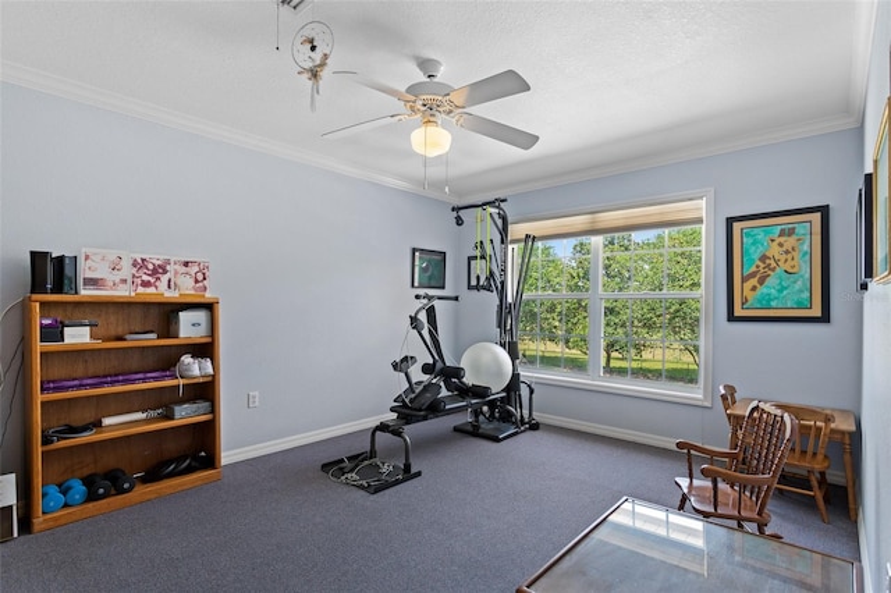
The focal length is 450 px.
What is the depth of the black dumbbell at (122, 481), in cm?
289.5
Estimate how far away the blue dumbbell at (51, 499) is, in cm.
262.3
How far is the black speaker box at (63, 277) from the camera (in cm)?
271.7
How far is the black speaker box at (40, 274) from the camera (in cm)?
262.3
